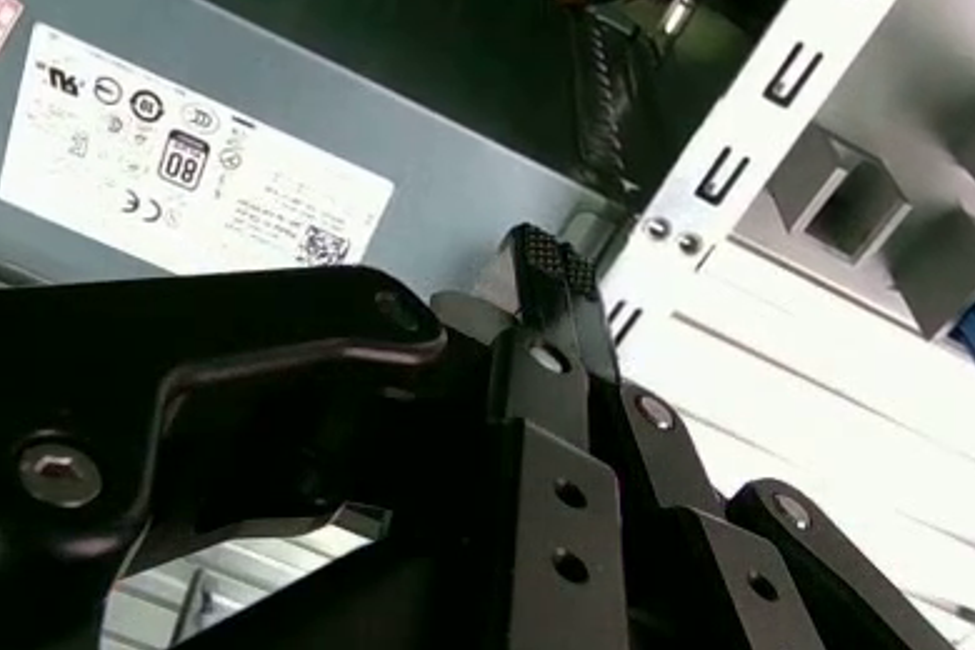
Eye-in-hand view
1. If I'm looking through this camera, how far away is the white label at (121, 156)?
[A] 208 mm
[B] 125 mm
A
